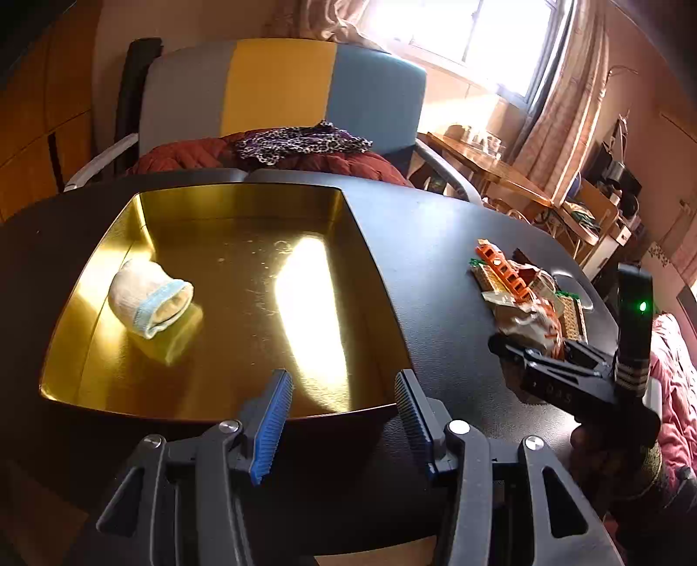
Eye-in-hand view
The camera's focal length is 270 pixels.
Work out how far point (x=247, y=320) is from the camera's viewpoint. [mm]
Answer: ~231 mm.
What distance separates point (x=306, y=516) from the camera? [mm]
Answer: ~140 mm.
depth from camera for point (x=480, y=120)
[mm]
Answer: ~1092 mm.
At what distance from the camera does point (x=328, y=438) appear? [mm]
Answer: ~182 mm.
How far from the camera would you say point (x=146, y=178) is? [mm]
Answer: ~385 mm.
distance camera point (x=532, y=173)
[mm]
Answer: ~1179 mm.
What is the distance between the camera and point (x=369, y=345)? [mm]
Answer: ~240 mm.
Can you estimate how far point (x=480, y=120) is from point (x=306, y=516)? [mm]
Answer: ~1711 mm.
